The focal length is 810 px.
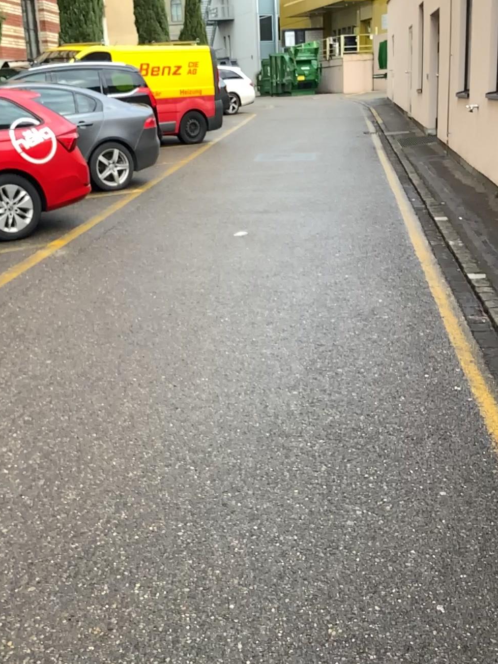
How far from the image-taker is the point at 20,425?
12.0ft

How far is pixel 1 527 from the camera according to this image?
113 inches

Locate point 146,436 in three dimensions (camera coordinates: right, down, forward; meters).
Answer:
(-0.45, 0.46, 3.53)

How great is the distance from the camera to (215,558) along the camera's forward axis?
2663 millimetres

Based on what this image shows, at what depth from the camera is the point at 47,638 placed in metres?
2.29

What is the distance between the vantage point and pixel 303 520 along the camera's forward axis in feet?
9.43

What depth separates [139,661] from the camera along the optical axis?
2.20 m

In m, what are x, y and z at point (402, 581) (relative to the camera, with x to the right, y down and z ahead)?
(0.48, 0.78, 2.52)

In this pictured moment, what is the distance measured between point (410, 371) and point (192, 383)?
1.12 m

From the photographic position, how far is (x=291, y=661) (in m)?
2.19

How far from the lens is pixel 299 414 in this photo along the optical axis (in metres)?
3.74

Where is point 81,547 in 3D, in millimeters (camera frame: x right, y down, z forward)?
(-565, 729, 2732)

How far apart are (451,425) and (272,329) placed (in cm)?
146

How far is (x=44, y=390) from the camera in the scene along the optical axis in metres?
4.03
